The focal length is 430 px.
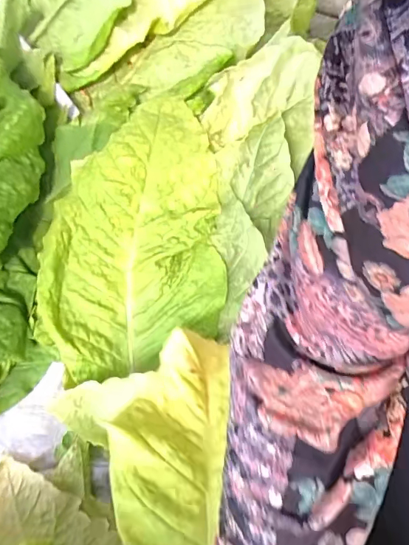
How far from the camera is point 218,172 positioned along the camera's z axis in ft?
2.33

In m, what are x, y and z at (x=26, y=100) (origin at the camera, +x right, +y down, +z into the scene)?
(-0.264, -0.254, 0.647)

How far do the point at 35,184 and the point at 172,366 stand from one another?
0.33 metres

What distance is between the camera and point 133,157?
680 millimetres

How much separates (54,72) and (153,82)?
0.17m

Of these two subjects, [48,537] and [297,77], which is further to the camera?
[297,77]

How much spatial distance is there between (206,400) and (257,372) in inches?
11.04

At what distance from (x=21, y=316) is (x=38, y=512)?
0.27m

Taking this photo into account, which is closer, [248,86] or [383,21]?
[383,21]

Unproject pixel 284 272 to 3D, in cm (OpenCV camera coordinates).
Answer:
(4.7, 0.0, 25.3)

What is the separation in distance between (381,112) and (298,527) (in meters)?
0.23

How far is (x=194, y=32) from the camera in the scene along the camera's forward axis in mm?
802

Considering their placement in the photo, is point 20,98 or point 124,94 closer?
point 20,98

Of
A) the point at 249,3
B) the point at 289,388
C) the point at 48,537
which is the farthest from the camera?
the point at 249,3

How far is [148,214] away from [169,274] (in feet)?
0.34

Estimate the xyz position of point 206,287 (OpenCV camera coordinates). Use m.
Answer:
(0.003, 0.024, 0.665)

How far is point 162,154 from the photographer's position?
0.68 m

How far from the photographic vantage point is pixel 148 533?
425mm

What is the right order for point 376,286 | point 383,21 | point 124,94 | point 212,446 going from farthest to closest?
point 124,94 > point 212,446 > point 376,286 > point 383,21

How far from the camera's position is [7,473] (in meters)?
0.59

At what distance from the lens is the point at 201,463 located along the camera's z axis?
0.47m

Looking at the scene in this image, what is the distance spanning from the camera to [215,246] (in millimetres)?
701

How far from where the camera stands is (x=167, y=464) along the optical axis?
0.46 m
